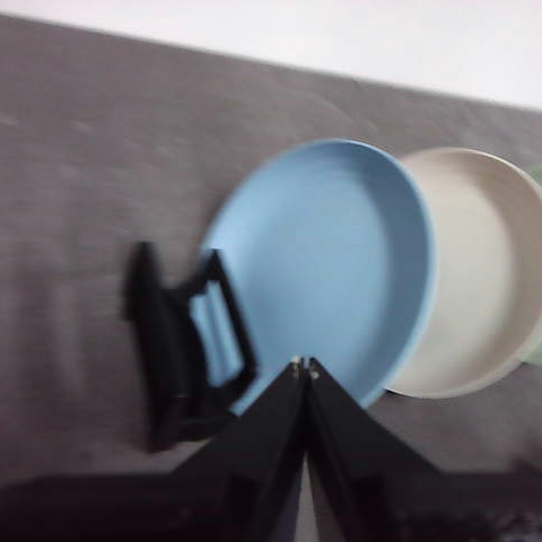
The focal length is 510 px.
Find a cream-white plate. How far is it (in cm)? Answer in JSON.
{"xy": [490, 271], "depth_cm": 40.0}
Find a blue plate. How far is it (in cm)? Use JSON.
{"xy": [324, 265], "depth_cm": 36.9}
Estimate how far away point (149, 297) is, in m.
0.342
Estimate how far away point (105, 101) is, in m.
0.564
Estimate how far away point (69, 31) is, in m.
0.629
